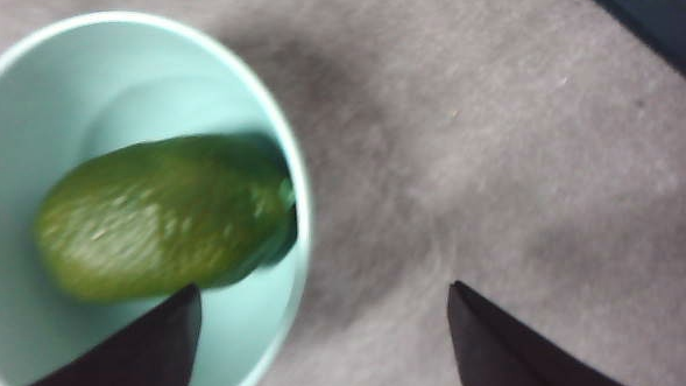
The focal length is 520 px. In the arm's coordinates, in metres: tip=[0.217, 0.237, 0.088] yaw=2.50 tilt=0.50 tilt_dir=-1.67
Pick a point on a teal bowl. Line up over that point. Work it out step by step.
Teal bowl: pixel (97, 83)
Going straight down, the gripper lands at: (373, 268)
Gap right in the image ≈ -0.086 m
Gap up in the image ≈ 0.062 m
Image right, in the arm's axes = (cos(yaw), sin(yaw)) = (cos(2.50), sin(2.50)) = (-0.801, 0.598)
Image up, in the arm's axes = (-sin(yaw), cos(yaw)) = (-0.598, -0.801)
Move = gap right × image right + gap up × image up = -0.086 × (-0.801, 0.598) + 0.062 × (-0.598, -0.801) = (0.032, -0.101) m
Target = tip + move = (0.217, 0.237) + (0.032, -0.101) = (0.249, 0.136) m
Distance to move = √(0.032² + (-0.101)²) = 0.106 m
Lined up before the move (within 0.02 m)? 0.106 ≥ 0.02, so no
